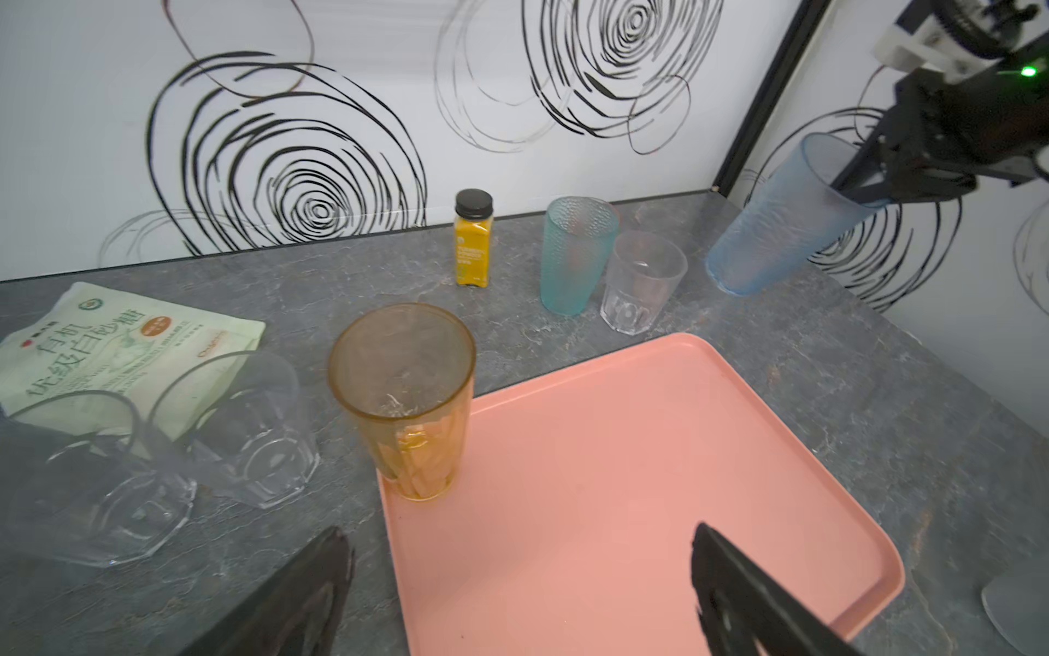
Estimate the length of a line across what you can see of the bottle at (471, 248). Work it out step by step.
Physical size: about 10.8 cm
Edges: (469, 284), (475, 188)
Size in pixels = sqrt((475 - 469)^2 + (284 - 188)^2) = 96 px
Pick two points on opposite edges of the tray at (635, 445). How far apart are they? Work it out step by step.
Physical size: about 39.8 cm
Edges: (387, 527), (834, 478)
Size in pixels = sqrt((834 - 387)^2 + (527 - 478)^2) = 450 px
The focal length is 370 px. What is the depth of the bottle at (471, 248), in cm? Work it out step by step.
Depth = focal length * physical size / size in pixels = 370 * 10.8 / 96 = 41.6 cm
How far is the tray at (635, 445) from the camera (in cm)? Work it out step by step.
Depth = focal length * physical size / size in pixels = 370 * 39.8 / 450 = 32.7 cm
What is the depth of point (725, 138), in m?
0.711
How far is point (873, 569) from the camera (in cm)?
30.1
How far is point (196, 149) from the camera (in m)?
0.426
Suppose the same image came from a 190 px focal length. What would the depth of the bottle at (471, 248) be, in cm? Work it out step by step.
Depth = focal length * physical size / size in pixels = 190 * 10.8 / 96 = 21.4 cm
